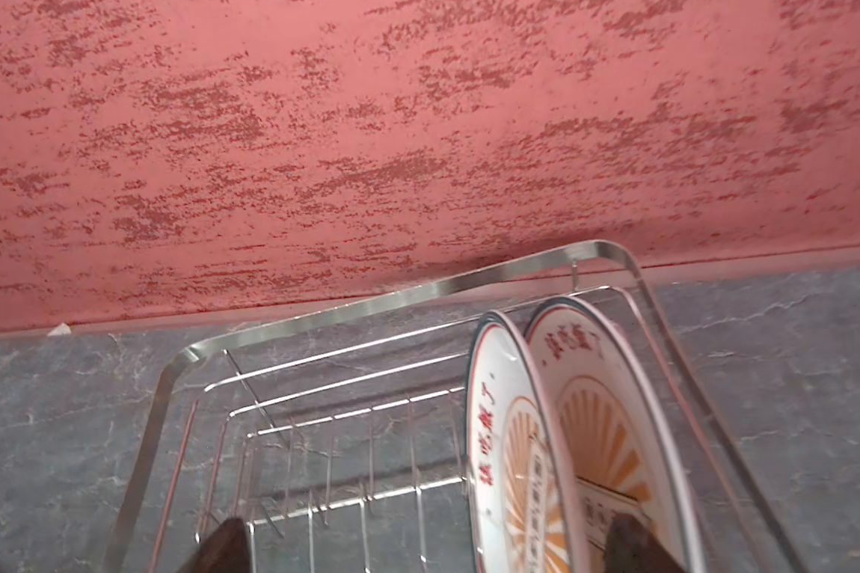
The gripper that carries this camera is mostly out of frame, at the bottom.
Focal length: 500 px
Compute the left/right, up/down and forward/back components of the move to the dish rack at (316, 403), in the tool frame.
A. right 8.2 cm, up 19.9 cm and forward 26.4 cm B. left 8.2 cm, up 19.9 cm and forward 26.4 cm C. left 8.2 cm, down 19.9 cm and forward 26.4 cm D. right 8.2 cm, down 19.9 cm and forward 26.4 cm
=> C
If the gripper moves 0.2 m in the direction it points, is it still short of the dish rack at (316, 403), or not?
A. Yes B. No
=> A
